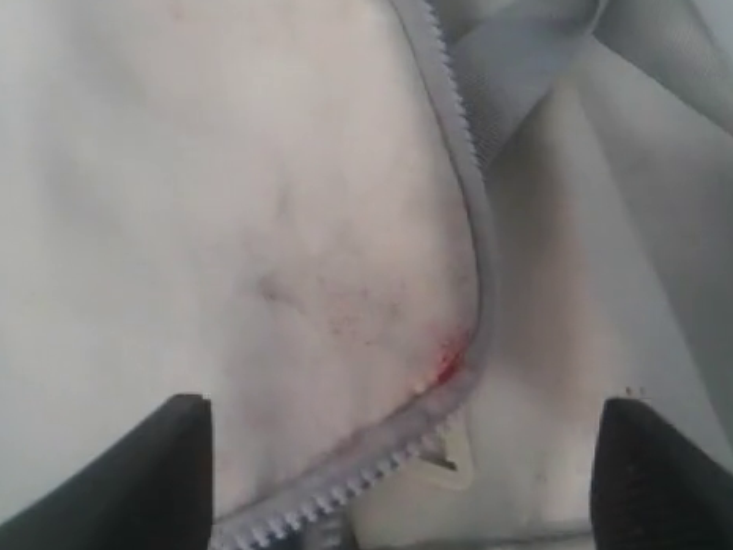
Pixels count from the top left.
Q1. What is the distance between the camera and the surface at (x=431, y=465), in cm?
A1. I'd say 22.2 centimeters.

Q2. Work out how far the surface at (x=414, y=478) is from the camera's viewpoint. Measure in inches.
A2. Depth: 8.8 inches.

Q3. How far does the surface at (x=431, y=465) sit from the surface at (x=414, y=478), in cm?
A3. roughly 0.6 centimeters

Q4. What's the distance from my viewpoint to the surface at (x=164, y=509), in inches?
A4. It's roughly 3.8 inches from the lens.

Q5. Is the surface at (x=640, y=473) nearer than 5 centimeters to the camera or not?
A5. No

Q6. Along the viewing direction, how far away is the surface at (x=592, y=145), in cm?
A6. The camera is 23.0 centimeters from the surface at (x=592, y=145).

